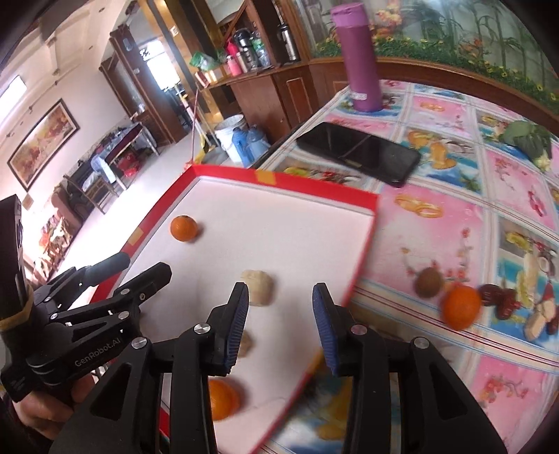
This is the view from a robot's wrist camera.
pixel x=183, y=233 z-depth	8.4 in
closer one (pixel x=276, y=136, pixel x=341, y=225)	pixel x=341, y=225
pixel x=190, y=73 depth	56.9 in
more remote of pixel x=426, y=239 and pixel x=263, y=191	pixel x=263, y=191
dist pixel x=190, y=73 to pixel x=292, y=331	85.4 in
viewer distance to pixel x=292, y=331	5.8 in
